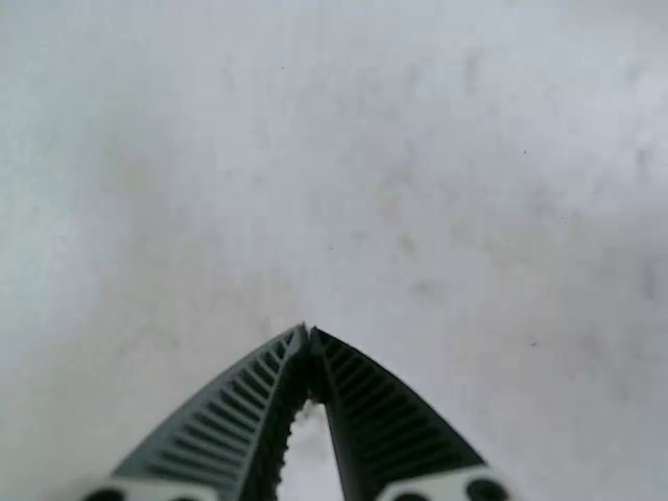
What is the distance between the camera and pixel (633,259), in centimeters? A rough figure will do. I'd say 15cm.
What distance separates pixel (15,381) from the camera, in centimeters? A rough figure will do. Its depth is about 18cm.
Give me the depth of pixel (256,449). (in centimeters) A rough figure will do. Roughly 9cm from the viewpoint.
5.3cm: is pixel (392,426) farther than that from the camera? yes
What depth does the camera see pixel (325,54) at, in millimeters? I'd say 179mm.
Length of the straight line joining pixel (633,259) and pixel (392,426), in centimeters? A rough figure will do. They're about 10cm apart.
